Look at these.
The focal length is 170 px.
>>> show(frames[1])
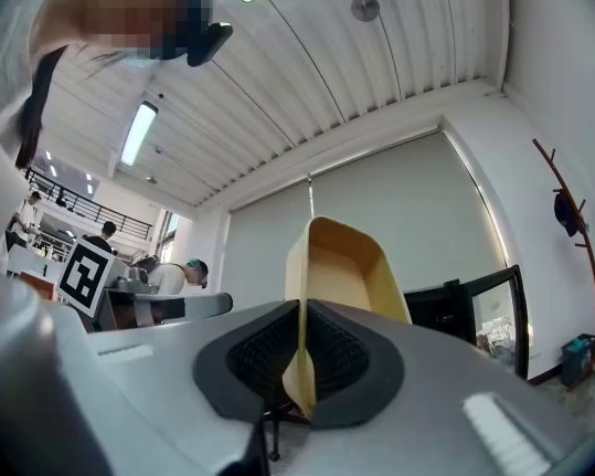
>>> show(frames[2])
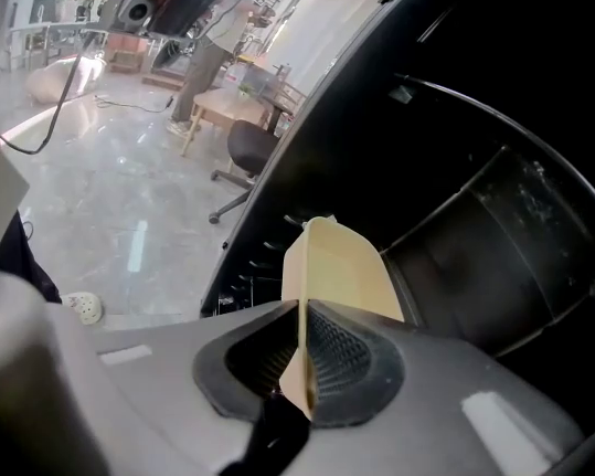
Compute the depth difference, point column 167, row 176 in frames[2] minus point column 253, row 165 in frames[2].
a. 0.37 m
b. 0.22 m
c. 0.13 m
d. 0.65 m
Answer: b.
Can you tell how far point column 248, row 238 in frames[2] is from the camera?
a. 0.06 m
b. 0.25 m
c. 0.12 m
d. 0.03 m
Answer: b.
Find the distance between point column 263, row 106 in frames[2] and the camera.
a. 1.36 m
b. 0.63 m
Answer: a.
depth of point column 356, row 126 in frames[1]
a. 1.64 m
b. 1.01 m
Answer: a.
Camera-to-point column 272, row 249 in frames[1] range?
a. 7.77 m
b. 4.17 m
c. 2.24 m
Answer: c.
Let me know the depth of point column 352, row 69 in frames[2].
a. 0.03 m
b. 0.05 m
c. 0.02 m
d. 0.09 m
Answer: d.
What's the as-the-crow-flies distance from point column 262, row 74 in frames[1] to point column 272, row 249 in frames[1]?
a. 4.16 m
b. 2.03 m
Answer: b.
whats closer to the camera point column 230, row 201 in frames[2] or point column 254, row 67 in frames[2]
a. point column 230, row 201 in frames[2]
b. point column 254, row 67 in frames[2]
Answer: a.
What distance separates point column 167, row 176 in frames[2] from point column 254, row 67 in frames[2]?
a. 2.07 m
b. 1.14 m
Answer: a.
